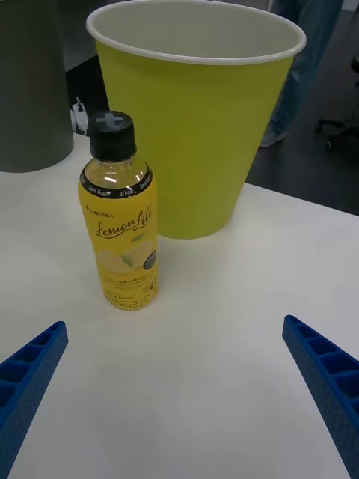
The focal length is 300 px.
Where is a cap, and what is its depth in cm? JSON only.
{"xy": [110, 137], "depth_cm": 18.5}
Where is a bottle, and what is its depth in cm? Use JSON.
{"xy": [117, 197], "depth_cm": 20.7}
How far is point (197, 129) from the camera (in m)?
0.267
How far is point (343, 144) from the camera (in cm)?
201.4
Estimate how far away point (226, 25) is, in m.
0.343
